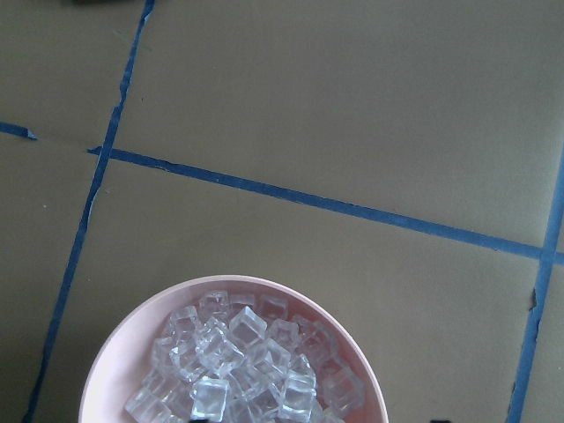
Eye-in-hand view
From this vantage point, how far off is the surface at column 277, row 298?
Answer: 0.309m
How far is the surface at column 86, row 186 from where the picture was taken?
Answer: 0.391m
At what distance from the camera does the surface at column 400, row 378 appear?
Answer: 0.341m
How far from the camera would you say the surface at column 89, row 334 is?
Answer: 0.376m
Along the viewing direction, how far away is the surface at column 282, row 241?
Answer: 0.364m
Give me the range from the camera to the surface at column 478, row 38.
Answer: 0.361m
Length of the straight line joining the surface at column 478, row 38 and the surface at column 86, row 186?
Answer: 0.385m
